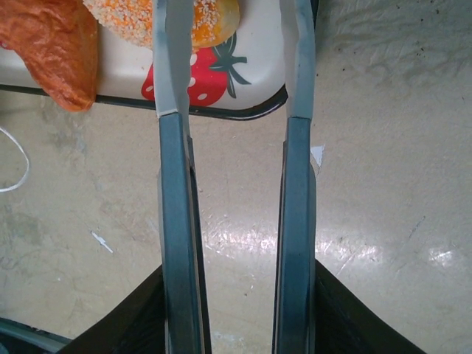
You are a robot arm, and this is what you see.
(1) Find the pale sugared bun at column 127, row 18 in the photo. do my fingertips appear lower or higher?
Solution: lower
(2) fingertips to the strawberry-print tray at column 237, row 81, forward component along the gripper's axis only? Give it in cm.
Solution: approx. 13.6cm
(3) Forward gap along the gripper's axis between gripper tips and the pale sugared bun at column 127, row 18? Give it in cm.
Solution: approx. 11.5cm
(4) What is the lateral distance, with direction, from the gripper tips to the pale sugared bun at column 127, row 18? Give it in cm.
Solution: left by 6.5cm
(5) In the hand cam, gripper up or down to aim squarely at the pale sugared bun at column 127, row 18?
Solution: up
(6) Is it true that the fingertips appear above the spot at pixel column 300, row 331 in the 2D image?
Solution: yes
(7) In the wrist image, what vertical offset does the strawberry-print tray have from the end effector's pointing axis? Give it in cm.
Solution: up by 3.8cm
